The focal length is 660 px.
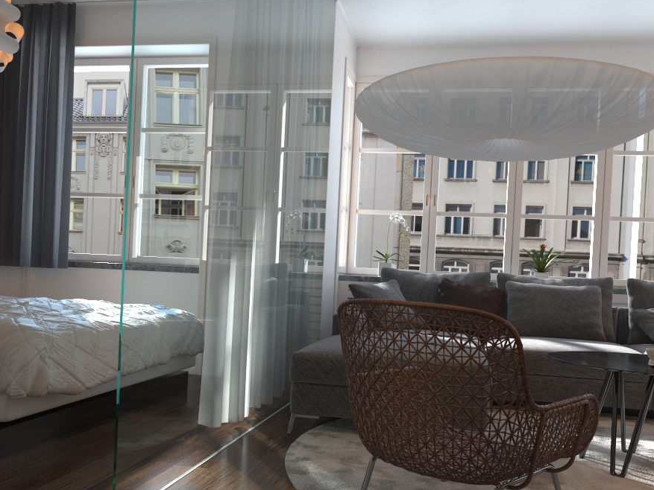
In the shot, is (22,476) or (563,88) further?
(563,88)

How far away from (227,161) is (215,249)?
0.38m

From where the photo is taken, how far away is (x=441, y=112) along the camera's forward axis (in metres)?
2.81

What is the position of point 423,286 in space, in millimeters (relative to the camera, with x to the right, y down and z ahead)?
(718, 310, 4907)

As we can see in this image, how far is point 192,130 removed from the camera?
2454 millimetres

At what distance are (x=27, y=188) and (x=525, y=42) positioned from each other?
4.15 meters

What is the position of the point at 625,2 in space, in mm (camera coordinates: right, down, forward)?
(2069, -1678, 4682)

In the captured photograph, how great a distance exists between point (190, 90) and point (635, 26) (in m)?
4.02

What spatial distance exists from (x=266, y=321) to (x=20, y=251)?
2672mm

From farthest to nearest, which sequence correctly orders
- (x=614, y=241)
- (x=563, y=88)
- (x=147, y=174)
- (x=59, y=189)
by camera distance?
1. (x=614, y=241)
2. (x=59, y=189)
3. (x=563, y=88)
4. (x=147, y=174)

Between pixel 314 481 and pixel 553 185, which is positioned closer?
pixel 314 481

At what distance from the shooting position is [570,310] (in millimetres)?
4528

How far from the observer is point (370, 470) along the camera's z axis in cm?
216

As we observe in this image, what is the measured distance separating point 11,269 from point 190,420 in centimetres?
348

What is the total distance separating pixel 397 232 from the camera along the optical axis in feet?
205

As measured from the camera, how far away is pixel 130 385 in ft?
6.67

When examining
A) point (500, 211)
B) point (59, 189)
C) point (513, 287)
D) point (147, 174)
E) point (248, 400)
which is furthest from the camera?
point (500, 211)

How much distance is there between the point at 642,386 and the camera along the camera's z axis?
378 centimetres

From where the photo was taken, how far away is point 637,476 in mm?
2664

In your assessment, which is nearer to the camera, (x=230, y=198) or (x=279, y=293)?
(x=230, y=198)

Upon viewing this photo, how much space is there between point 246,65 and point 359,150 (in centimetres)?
283

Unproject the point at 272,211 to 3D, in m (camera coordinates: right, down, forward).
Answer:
(-0.29, -0.17, 3.49)

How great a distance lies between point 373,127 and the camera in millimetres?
3282
